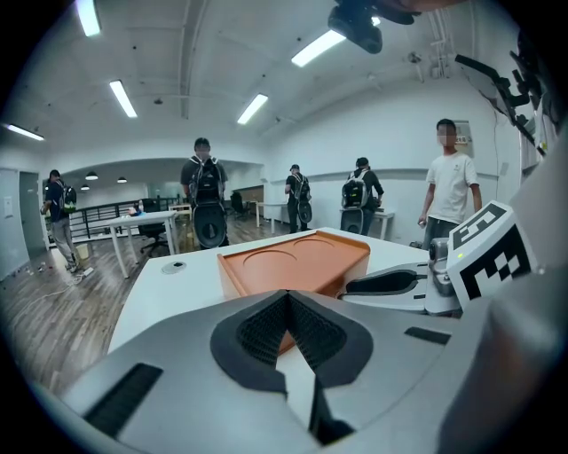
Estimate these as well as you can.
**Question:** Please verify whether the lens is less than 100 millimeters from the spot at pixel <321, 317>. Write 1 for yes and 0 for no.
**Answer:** 1

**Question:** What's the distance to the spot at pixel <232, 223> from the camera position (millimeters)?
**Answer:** 4222 millimeters

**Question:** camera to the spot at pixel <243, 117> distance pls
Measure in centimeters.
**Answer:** 254.7 centimeters

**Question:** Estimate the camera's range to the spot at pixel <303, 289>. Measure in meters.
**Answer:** 0.133 meters

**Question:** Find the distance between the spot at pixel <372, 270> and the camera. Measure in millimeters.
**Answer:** 296 millimeters

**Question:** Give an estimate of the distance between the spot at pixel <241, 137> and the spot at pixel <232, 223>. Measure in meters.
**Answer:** 2.882 meters

